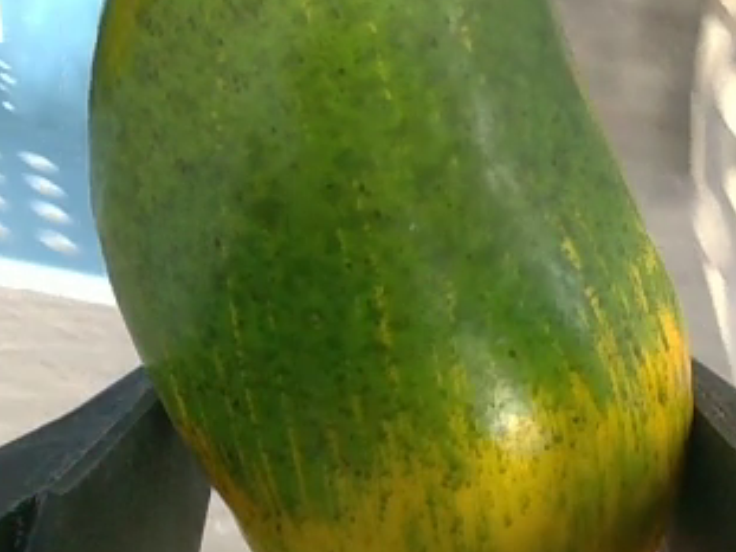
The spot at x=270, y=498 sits 4.0 inches from the camera.
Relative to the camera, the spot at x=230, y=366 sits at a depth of 3.8 inches.
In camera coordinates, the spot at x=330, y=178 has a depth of 3.5 inches.
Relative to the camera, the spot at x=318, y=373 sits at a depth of 3.7 inches.
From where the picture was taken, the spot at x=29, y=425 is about 12.4 inches away.
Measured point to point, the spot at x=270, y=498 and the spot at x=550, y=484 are 1.2 inches apart.
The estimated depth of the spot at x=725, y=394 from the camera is 4.5 inches.
